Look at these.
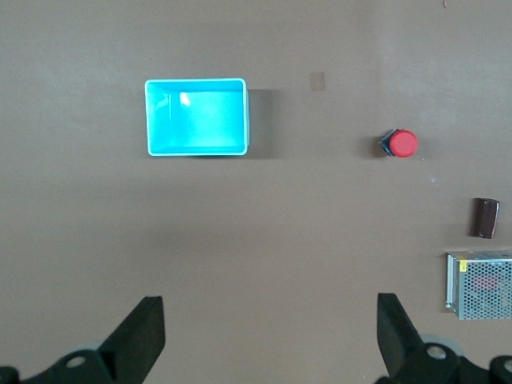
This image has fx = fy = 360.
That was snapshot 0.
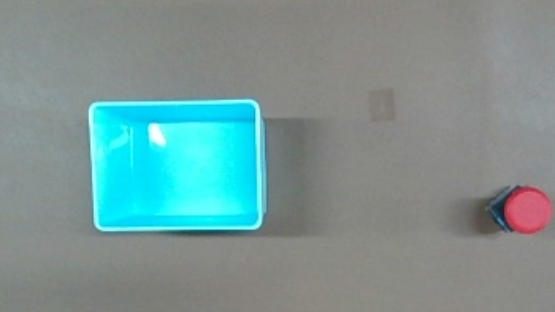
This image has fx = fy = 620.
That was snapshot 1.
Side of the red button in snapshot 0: right.
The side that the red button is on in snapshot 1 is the right.
